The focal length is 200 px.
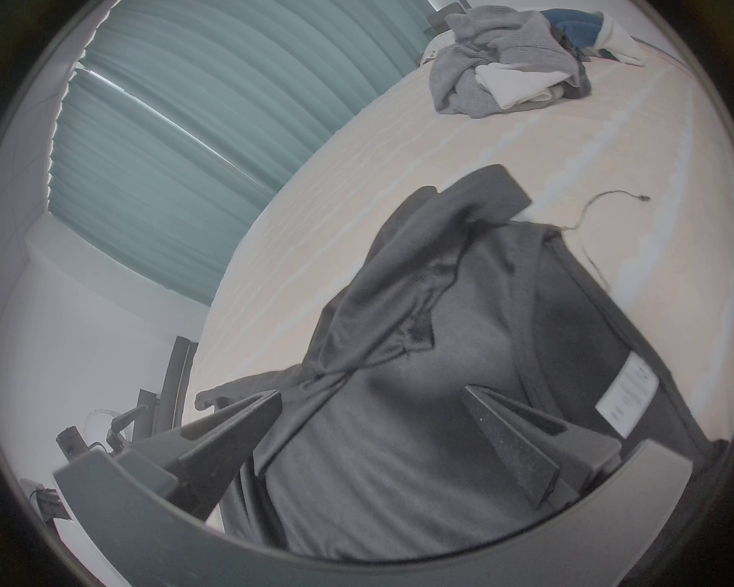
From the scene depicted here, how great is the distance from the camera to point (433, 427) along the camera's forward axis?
8.9 cm

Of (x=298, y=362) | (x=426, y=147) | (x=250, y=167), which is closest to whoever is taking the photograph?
(x=298, y=362)

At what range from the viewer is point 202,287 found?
5.801 ft

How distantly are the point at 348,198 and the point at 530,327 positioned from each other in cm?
28.2

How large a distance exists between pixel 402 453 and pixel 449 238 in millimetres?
126

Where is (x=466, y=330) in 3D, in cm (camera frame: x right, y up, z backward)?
(5.6, -2.0, -10.2)

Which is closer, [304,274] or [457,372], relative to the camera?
[457,372]

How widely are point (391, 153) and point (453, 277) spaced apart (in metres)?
0.256

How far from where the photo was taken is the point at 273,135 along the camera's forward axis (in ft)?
3.247

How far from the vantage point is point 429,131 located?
0.229 metres

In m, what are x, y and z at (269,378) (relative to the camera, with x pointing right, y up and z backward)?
(-0.109, -0.095, -0.201)

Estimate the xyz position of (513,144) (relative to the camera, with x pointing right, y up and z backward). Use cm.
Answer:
(13.6, 13.9, -12.8)

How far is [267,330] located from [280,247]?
8.33 inches

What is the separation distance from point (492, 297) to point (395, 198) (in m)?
0.154

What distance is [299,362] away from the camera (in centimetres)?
18.7

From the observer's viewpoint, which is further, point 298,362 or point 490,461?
point 298,362

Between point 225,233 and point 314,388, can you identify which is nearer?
point 314,388

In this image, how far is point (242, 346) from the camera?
31.4 cm

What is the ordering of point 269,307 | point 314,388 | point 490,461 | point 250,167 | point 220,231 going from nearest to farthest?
point 490,461 < point 314,388 < point 269,307 < point 250,167 < point 220,231

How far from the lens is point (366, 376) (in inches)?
5.05

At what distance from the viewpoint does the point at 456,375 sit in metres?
0.094

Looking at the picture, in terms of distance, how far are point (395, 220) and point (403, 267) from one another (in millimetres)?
55

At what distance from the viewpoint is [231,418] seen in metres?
0.059
